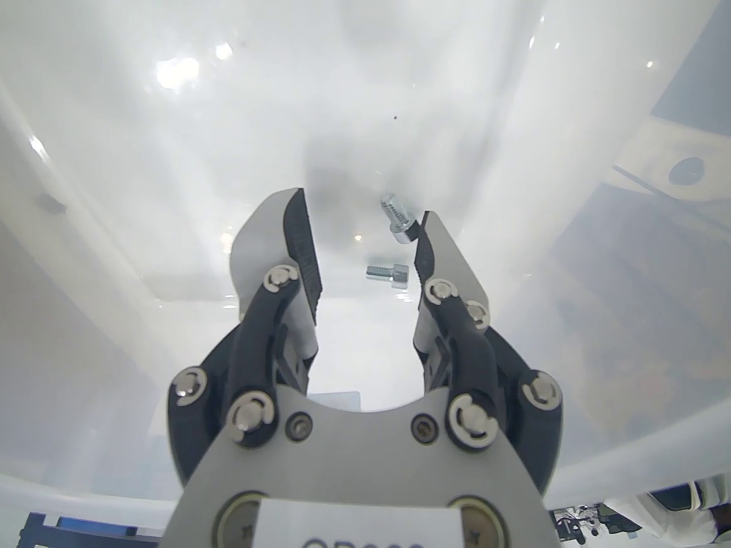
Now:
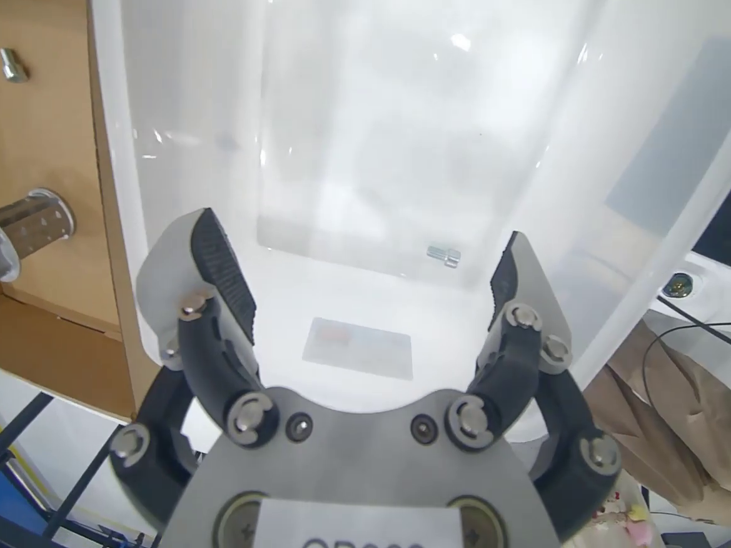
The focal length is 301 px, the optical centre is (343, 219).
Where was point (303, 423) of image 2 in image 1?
on the gripper
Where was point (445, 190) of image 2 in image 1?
[370, 201]
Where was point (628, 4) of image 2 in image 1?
out of view
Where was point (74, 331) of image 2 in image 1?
hidden
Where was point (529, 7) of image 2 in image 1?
out of view
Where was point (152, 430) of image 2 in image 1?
on the gripper
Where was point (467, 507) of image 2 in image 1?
on the gripper
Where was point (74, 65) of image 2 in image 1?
out of view
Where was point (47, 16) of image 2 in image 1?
out of view
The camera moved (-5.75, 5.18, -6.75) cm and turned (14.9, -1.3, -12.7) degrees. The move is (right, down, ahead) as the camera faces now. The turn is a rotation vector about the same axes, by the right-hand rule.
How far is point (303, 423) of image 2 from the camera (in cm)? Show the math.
Same point in image 1: it moves with the camera, so can't triangulate
Depth by eye ≈ 6.1 cm
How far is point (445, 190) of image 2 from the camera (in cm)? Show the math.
Same point in image 1: (370, 201)
Lens distortion: small
Without the rotation = (370, 201) rotated by (-14.9, 1.3, 12.7) degrees = (372, 287)
Parallax in y = 287 - 190 = 97 px
Pixels from centre = 287 - 219 = 68 px
Depth = (focal length · move down - pixels from centre · move ahead) / parallax = (301 · 5.18 - 68 · (-6.75)) / 97 = (1559.18 - (-459)) / 97 = 2018.18 / 97 = 20.8 cm
